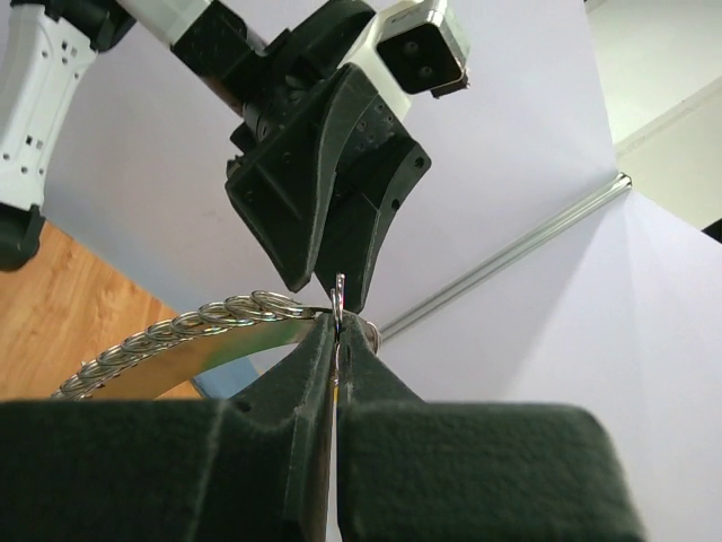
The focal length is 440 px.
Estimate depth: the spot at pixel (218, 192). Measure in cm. Roughly 80.0 centimeters.
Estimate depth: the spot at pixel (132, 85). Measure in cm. Roughly 66.6 centimeters.
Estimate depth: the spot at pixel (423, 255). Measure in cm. Roughly 100.4 centimeters.
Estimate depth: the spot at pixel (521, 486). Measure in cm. Roughly 3.0 centimeters.
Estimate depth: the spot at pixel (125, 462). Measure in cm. Roughly 3.1 centimeters.
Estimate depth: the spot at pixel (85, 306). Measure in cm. Roughly 65.3 centimeters.
